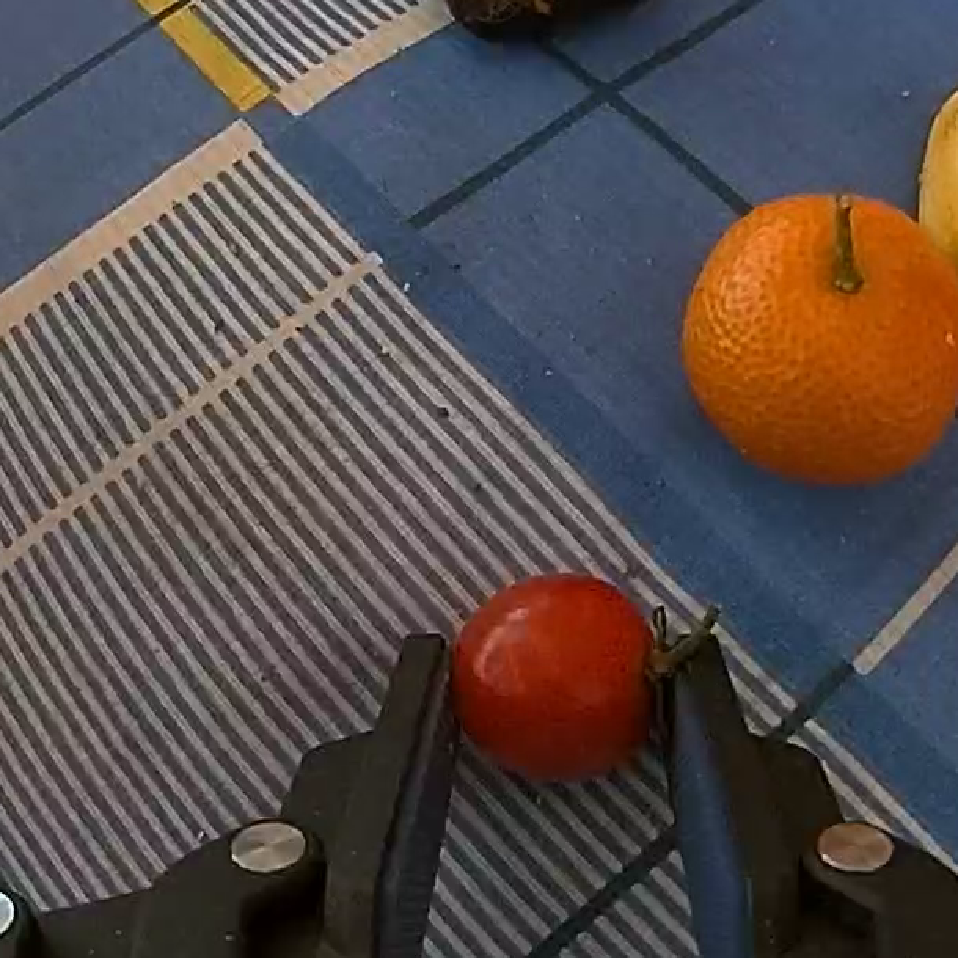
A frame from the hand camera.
Once the picture is rotated 180 degrees, which would have the smaller top-origin y pixel value, the small red tomato located at (556, 652) or the orange located at (826, 319)?
A: the orange
B: the small red tomato
=> B
Measuring distance in pixels from the image's bottom edge, which of the small red tomato located at (556, 652) or the orange located at (826, 319) is closer?
A: the orange
B: the small red tomato
=> B
If the orange located at (826, 319) and the small red tomato located at (556, 652) swapped places, which way would the orange located at (826, 319) have to move across the image, left or right?
A: left
B: right
=> A
If this photo were mirrored top-to-bottom, would the small red tomato located at (556, 652) appear on the left or right of the orange located at (826, 319)?
A: right
B: left
=> B
